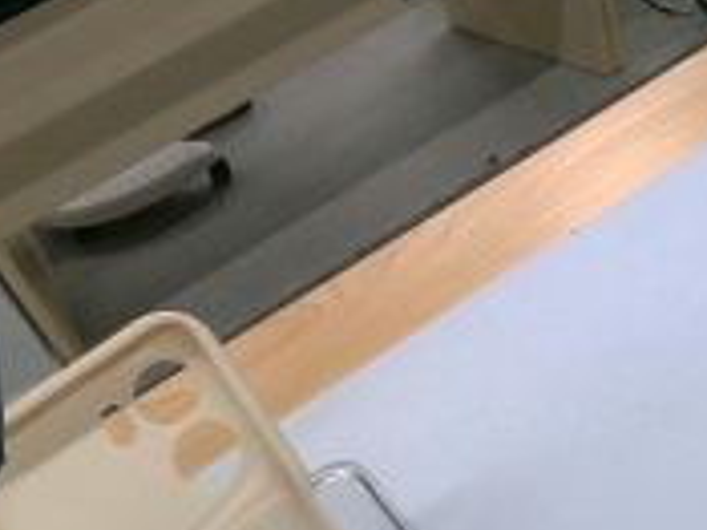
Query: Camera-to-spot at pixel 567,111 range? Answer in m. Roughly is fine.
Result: 1.7 meters
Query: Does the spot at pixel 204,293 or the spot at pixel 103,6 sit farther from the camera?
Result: The spot at pixel 204,293
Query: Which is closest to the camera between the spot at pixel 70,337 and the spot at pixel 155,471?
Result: The spot at pixel 155,471
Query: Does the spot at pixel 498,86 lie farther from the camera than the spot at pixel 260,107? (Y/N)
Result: N
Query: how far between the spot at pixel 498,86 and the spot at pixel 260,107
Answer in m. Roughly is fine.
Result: 0.6 meters
